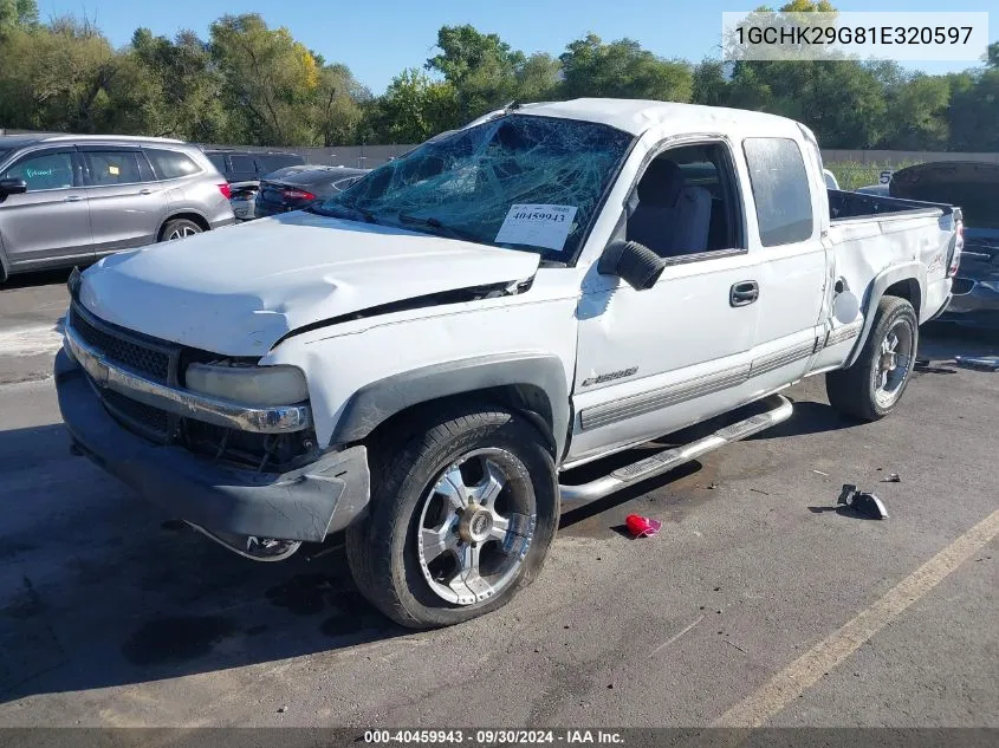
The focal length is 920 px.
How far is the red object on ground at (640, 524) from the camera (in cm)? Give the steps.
Opposite edges: (624, 526), (660, 526)
Actual size ≈ 17.5 cm
Apparent size = 660 − 624 = 36 px
Depth = focal length × actual size / apparent size = 920 × 17.5 / 36 = 447.2 cm
